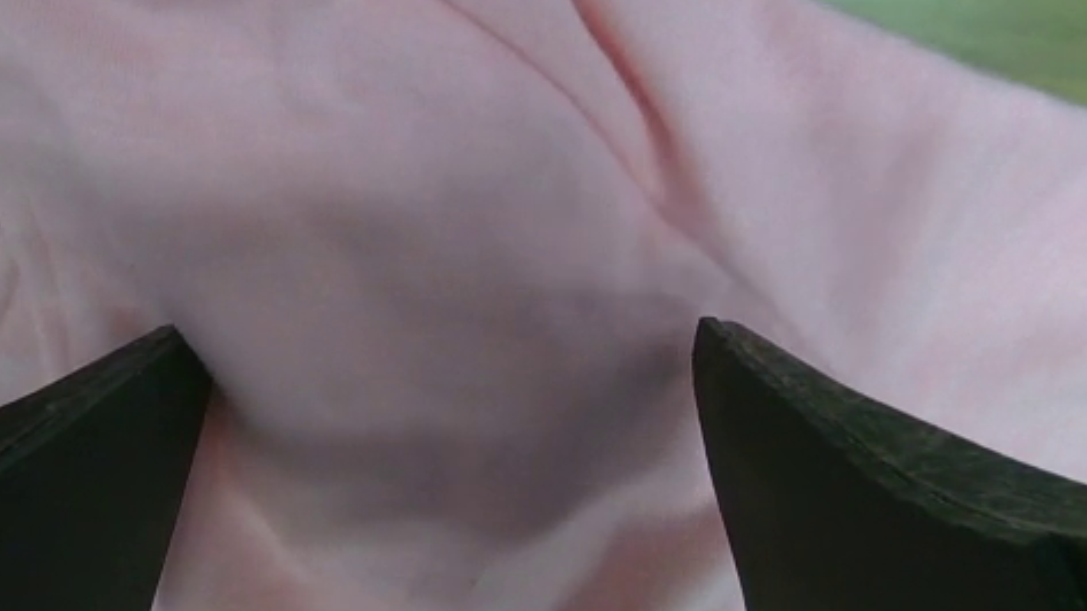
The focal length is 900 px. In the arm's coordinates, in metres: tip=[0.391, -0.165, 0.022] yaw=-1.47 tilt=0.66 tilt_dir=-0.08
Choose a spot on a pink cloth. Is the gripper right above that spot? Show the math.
Pink cloth: at (189, 37)
Going straight down, the gripper lands at: (449, 338)
Error right in the picture ≈ -0.037 m
Error up in the picture ≈ 0.050 m
Picture right, in the arm's axes = (cos(yaw), sin(yaw)) = (cos(-1.47), sin(-1.47)) = (0.101, -0.995)
Picture up, in the arm's axes = (-sin(yaw), cos(yaw)) = (0.995, 0.101)
Move = error right × picture right + error up × picture up = -0.037 × (0.101, -0.995) + 0.050 × (0.995, 0.101) = (0.046, 0.042) m
New position = tip + move = (0.391, -0.165) + (0.046, 0.042) = (0.437, -0.123) m
Distance to move = √(0.046² + 0.042²) = 0.062 m
Lined up (within 0.02 m)? 0.062 ≥ 0.02, so no
